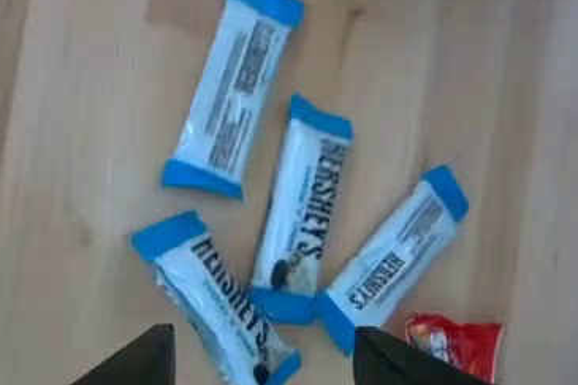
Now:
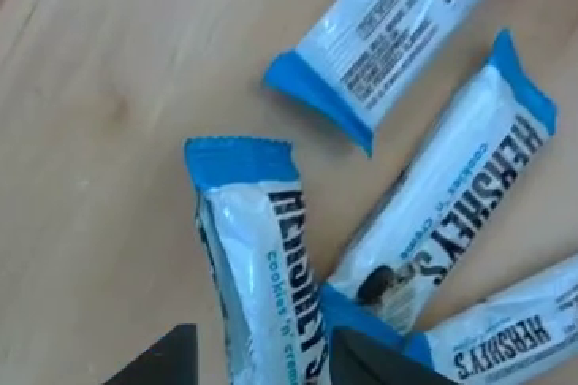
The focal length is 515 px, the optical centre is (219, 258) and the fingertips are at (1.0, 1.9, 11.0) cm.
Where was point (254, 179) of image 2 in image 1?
[179, 242]
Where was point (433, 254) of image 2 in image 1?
[307, 241]
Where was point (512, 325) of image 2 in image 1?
[379, 264]
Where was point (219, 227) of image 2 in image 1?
[170, 278]
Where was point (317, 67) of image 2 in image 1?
[192, 161]
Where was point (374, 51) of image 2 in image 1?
[220, 140]
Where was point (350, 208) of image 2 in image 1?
[247, 234]
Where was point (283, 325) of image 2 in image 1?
[230, 320]
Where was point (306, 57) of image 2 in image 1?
[183, 159]
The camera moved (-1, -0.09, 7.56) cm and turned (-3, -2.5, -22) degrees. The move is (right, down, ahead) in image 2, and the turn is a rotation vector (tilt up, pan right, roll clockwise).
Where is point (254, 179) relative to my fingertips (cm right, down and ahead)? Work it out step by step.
Match in image 1: (179, 242)
Lens distortion: small
Without the rotation = (179, 242) rotated by (3, 2.5, 22) degrees = (215, 206)
Shift in x = 215 − 254 = -39 px
Pixels from centre = 215 − 219 = -4 px
Depth = (focal length × move right − pixels from centre × move ahead) ÷ shift = (515 × (-1) − (-4) × 7.56) ÷ (-39) = (-515 − (-30.24)) ÷ (-39) = -484.76 ÷ (-39) = 12.4 cm
Right of the camera = (x − centre x) × depth ÷ focal length = (254 − 219) × 12.4 ÷ 515 = 0.8 cm
Down from the camera = (y − centre y) × depth ÷ focal length = (179 − 258) × 12.4 ÷ 515 = -1.9 cm
From the fingertips = (right, down, depth) − fingertips = (0.8, -1.9, 12.4) − (1.0, 1.9, 11.0) = (-0.2, -3.8, 1.4) cm
Between the fingers? no
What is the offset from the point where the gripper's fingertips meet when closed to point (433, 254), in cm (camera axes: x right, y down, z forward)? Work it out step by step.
Match in image 1: (307, 241)
Lens distortion: small
Without the rotation = (307, 241) rotated by (3, 2.5, 22) degrees = (335, 253)
Shift in x = 335 − 433 = -98 px
Pixels from centre = 335 − 219 = 116 px
Depth = (focal length × move right − pixels from centre × move ahead) ÷ shift = (515 × (-1) − 116 × 7.56) ÷ (-98) = (-515 − 876.96) ÷ (-98) = -1391.96 ÷ (-98) = 14.2 cm
Right of the camera = (x − centre x) × depth ÷ focal length = (433 − 219) × 14.2 ÷ 515 = 5.9 cm
Down from the camera = (y − centre y) × depth ÷ focal length = (254 − 258) × 14.2 ÷ 515 = -0.1 cm
From the fingertips = (right, down, depth) − fingertips = (5.9, -0.1, 14.2) − (1.0, 1.9, 11.0) = (4.9, -2.0, 3.2) cm
Between the fingers? no
